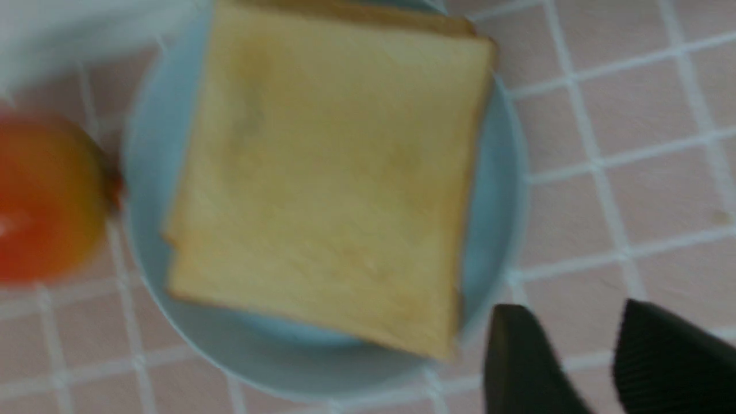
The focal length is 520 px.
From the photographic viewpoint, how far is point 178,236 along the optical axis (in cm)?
21.2

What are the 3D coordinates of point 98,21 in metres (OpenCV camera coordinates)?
(-0.144, -0.101, 0.274)

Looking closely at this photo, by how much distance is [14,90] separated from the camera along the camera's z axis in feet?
0.991

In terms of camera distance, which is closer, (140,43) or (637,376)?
(637,376)

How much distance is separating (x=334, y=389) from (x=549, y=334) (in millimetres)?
97

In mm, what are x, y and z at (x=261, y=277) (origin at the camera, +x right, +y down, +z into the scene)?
(-43, 25, 202)

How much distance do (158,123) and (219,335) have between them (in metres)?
0.108

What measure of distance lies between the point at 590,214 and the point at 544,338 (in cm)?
15.4

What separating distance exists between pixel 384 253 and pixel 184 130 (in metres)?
0.133

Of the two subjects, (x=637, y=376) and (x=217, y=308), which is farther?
(x=217, y=308)

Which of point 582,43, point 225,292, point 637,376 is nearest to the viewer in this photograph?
point 637,376

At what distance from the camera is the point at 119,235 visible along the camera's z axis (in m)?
0.278

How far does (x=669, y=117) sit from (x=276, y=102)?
0.566ft

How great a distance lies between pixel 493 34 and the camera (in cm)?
25.3

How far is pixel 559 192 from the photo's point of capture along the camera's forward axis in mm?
237

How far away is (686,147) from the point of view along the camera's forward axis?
22.9 centimetres

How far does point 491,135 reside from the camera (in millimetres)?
236

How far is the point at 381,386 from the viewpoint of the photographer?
0.713 ft

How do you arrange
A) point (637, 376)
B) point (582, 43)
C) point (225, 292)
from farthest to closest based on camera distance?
point (582, 43) → point (225, 292) → point (637, 376)

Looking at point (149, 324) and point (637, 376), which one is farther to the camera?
point (149, 324)

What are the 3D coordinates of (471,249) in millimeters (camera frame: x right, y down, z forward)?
(45, 17, 237)

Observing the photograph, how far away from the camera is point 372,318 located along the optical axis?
193 mm

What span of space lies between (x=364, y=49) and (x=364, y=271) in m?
0.088
